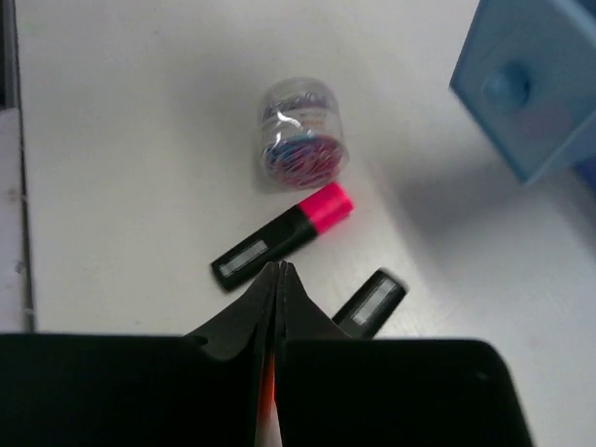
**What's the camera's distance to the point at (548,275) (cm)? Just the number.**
24.7

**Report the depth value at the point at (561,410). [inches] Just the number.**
8.4

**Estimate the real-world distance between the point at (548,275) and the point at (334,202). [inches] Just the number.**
5.8

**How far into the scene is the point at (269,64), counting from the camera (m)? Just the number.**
0.345

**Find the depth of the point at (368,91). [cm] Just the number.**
32.4

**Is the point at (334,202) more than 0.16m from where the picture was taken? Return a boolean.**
True

